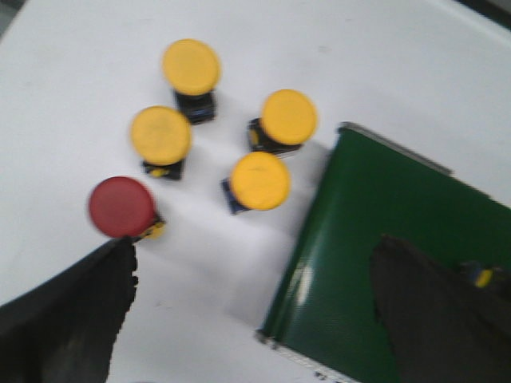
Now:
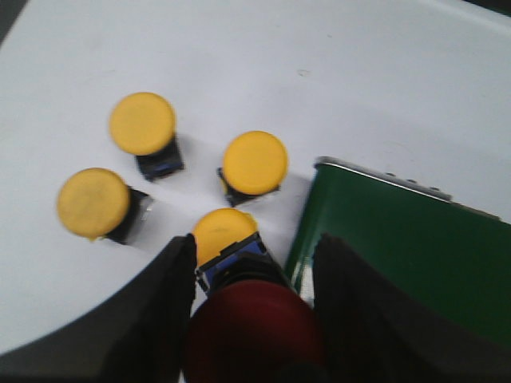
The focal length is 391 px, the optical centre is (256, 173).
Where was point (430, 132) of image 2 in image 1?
[437, 120]
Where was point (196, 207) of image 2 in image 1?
[220, 155]
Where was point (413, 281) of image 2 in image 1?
[412, 238]
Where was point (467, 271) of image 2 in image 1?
[458, 236]
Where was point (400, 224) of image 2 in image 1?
[407, 189]
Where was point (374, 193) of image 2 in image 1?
[389, 159]
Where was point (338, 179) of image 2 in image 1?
[359, 143]
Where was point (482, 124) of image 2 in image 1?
[483, 119]
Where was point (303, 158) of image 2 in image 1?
[322, 126]
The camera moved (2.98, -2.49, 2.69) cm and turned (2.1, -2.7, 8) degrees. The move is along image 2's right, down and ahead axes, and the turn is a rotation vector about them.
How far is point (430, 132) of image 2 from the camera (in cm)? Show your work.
Same point in image 1: (437, 120)
Lens distortion: small
Without the rotation = (437, 120) rotated by (-2.1, 2.7, -8) degrees = (450, 107)
Parallax in y = 107 - 132 = -25 px
Pixels from centre = 107 - 173 = -66 px
Depth = (focal length * move down - pixels from centre * move ahead) / parallax = (391 * (-2.49) - (-66) * 2.69) / (-25) = (-973.59 - (-177.54)) / (-25) = -796.05 / (-25) = 31.8 cm
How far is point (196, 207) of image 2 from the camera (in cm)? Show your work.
Same point in image 1: (220, 155)
Lens distortion: small
Without the rotation = (220, 155) rotated by (-2.1, 2.7, -8) degrees = (237, 173)
Parallax in x = 237 - 196 = 41 px
Pixels from centre = 237 - 256 = -19 px
Depth = (focal length * move right - pixels from centre * move ahead) / parallax = (391 * 2.98 - (-19) * 2.69) / 41 = (1165.18 - (-51.11)) / 41 = 1216.29 / 41 = 29.7 cm
